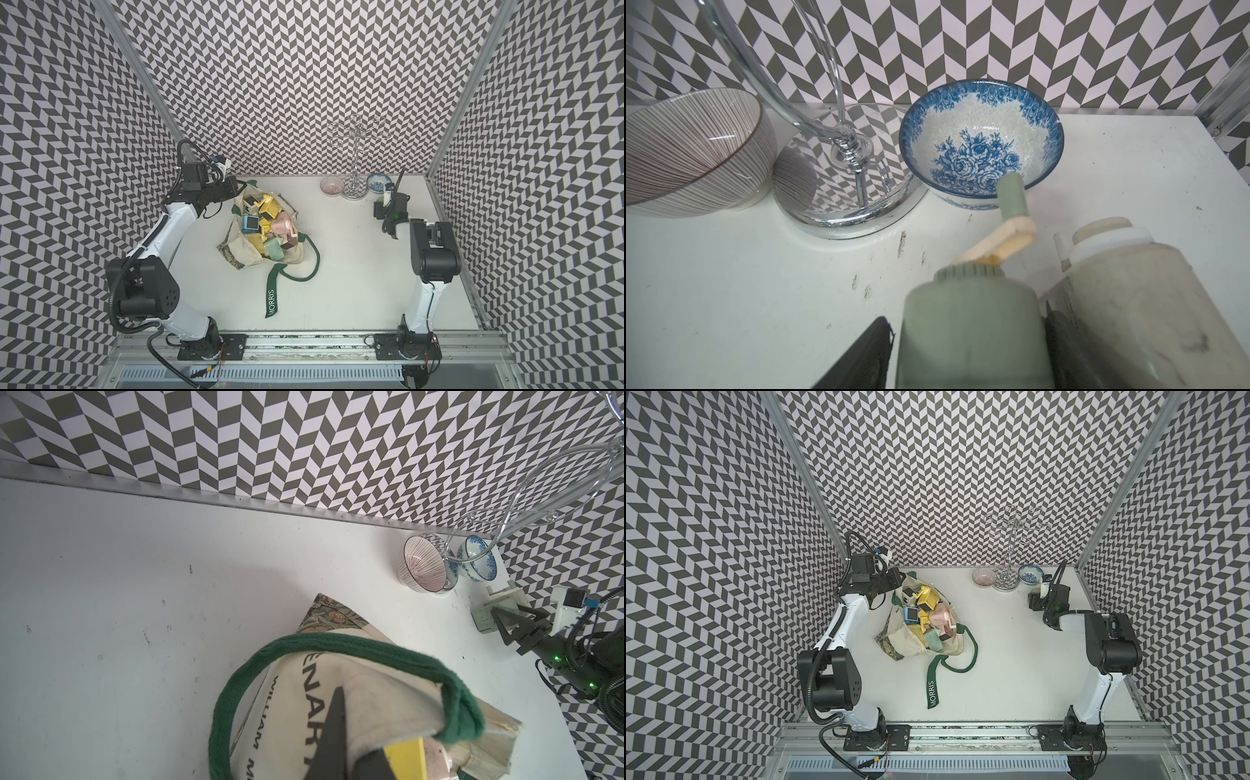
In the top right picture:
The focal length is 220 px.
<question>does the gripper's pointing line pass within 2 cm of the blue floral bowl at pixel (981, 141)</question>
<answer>Nope.</answer>
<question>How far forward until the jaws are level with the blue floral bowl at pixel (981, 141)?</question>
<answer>Estimated 15.1 cm.</answer>
